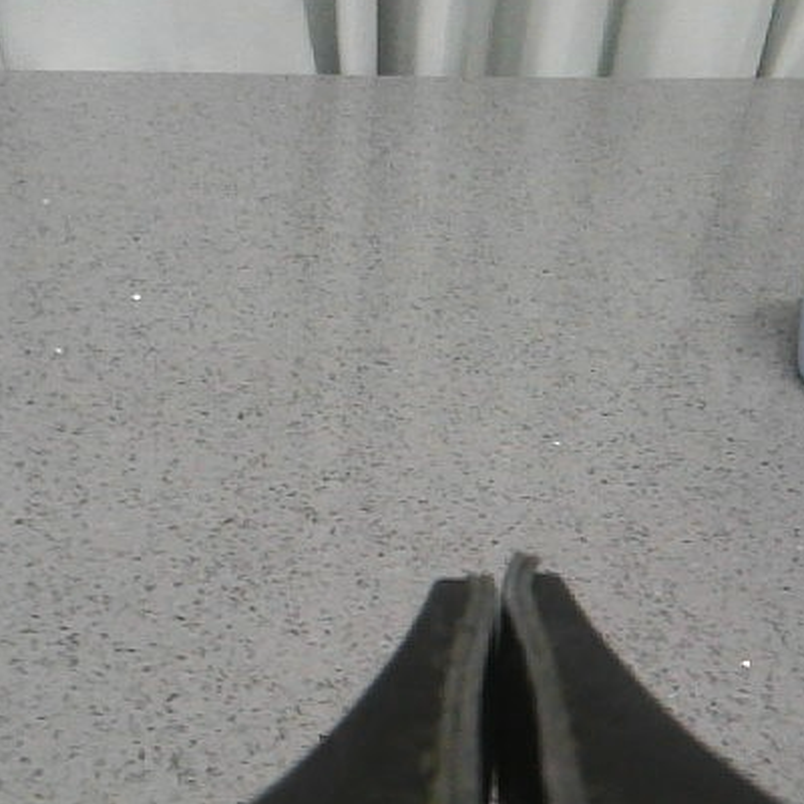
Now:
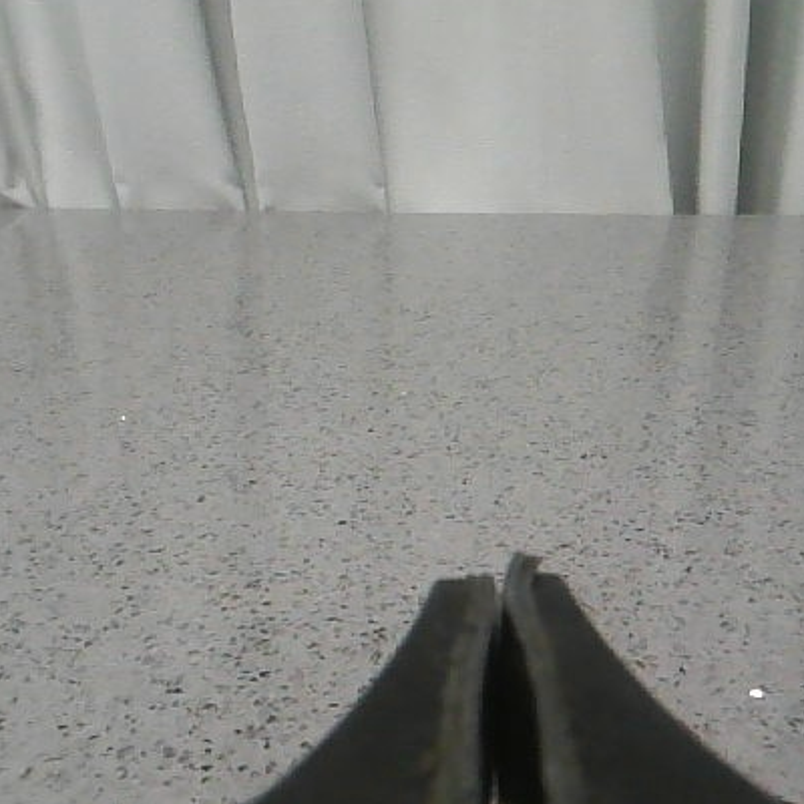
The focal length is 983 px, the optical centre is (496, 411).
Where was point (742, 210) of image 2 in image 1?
[382, 70]
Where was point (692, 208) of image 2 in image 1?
[334, 68]
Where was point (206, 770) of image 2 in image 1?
out of view
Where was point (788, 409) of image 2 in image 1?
[416, 341]
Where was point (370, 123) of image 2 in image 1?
out of view
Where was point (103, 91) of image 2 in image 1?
out of view
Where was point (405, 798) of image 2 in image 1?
on the gripper
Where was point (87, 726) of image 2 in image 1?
out of view
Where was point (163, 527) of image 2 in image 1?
out of view
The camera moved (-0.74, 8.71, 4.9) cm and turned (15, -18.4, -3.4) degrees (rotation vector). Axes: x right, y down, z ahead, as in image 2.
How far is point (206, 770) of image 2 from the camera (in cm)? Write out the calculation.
Same point in image 1: out of view, so can't triangulate
Depth ≈ 20.8 cm
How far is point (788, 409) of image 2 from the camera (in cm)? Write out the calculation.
Same point in image 1: (416, 341)
Lens distortion: small
With the camera's turn undone = (416, 341) rotated by (-15, 18.4, 3.4) degrees = (736, 609)
Shift in y = 609 - 409 = 200 px
Pixels from centre = 609 - 411 = 198 px
Depth = (focal length * move down - pixels from centre * move ahead) / shift = (983 * 8.71 - 198 * 4.9) / 200 = (8561.93 - 970.2) / 200 = 7591.73 / 200 = 38.0 cm
